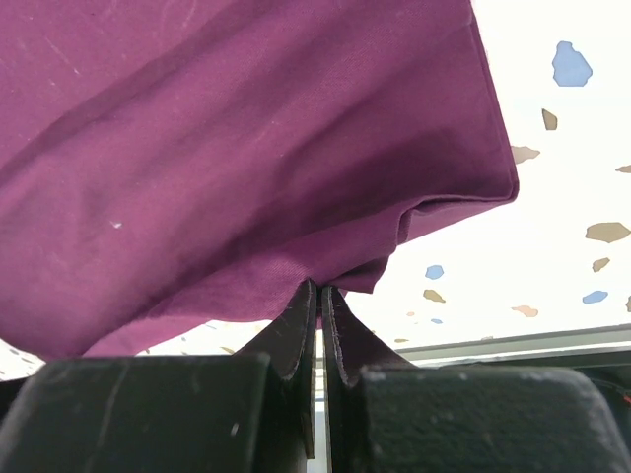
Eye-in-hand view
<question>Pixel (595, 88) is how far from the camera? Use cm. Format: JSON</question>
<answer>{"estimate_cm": 15.7}</answer>
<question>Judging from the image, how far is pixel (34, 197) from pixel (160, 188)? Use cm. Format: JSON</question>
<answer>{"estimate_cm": 9.6}</answer>
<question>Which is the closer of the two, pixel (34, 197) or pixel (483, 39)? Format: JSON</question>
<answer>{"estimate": "pixel (483, 39)"}</answer>
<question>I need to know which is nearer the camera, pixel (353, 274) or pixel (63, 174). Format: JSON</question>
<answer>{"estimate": "pixel (353, 274)"}</answer>
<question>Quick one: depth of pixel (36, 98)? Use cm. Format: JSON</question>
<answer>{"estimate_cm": 20.8}</answer>
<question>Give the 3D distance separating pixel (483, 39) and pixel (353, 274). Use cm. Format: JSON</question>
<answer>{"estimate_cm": 10.6}</answer>
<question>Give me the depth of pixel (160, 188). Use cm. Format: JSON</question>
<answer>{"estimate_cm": 23.5}</answer>
